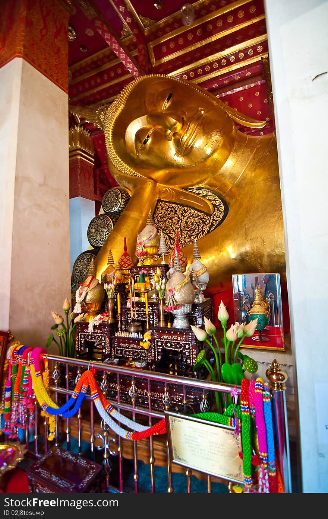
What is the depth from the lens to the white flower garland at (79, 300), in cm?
174.7
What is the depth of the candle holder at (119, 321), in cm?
170.1
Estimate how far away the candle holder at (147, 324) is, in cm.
161.2
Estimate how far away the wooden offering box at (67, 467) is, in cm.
105.7
